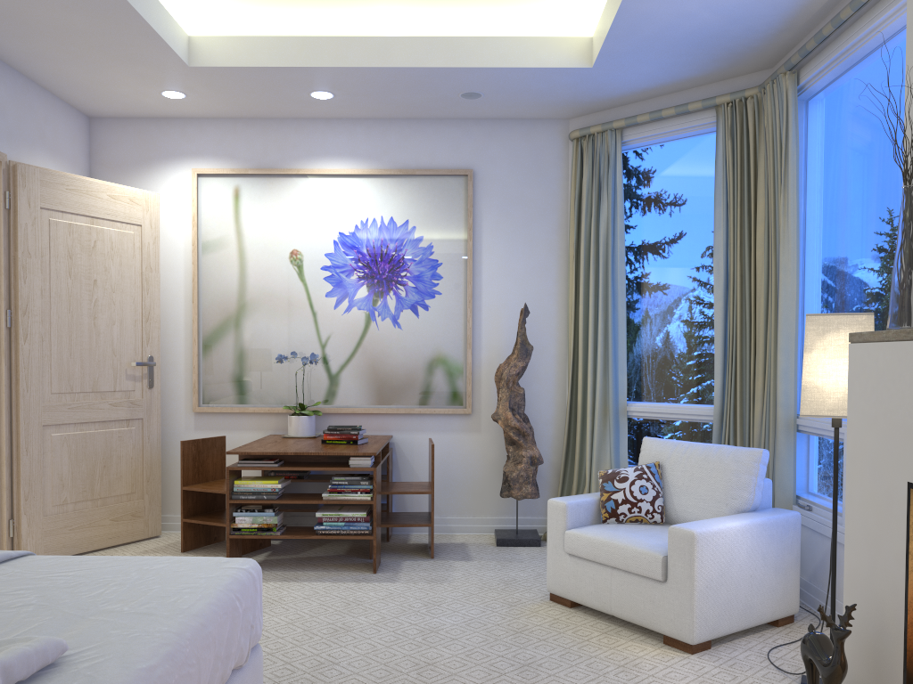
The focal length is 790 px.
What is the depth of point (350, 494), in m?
3.985
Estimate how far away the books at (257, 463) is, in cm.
397.3
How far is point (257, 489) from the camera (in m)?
3.970
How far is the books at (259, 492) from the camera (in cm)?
397.5
